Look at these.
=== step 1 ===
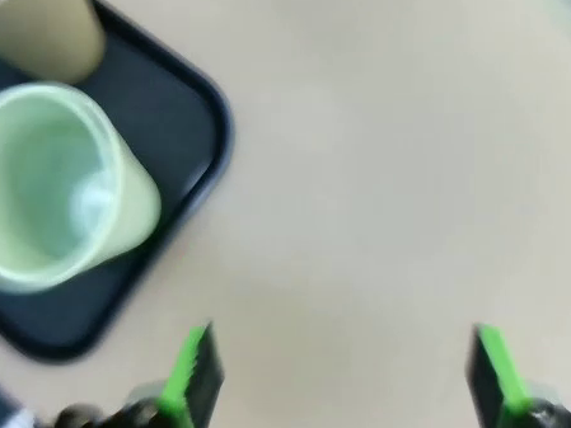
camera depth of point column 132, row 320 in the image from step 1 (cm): 33.5
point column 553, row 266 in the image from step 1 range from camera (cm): 37.6
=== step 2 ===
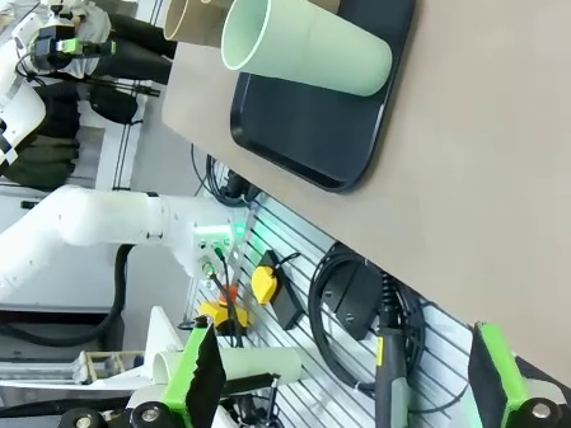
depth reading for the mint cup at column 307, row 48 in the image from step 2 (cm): 39.0
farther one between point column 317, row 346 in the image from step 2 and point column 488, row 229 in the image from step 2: point column 317, row 346 in the image from step 2
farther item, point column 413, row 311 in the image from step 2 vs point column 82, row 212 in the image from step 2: point column 82, row 212 in the image from step 2
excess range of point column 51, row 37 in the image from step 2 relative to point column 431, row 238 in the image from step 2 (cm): 33.5
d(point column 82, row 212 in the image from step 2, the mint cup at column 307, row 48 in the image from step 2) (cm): 56.9
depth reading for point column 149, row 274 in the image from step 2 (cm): 384.5
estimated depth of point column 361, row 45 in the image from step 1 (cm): 36.3
